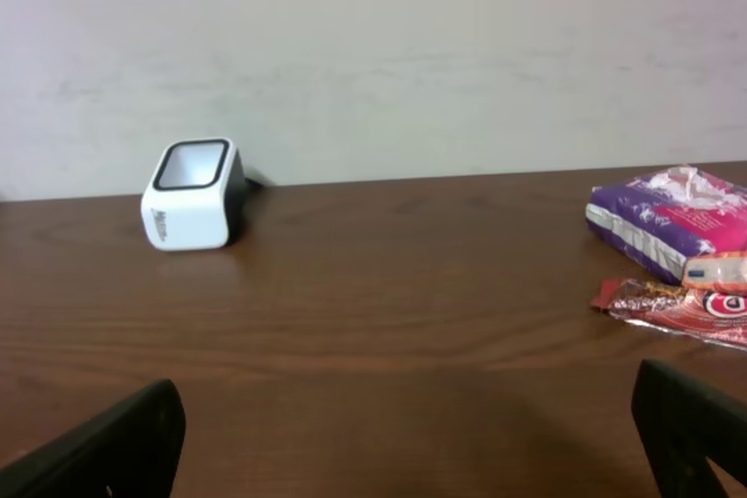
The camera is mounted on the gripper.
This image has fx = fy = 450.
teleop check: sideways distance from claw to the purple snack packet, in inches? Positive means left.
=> -9.4
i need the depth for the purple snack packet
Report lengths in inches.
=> 14.9
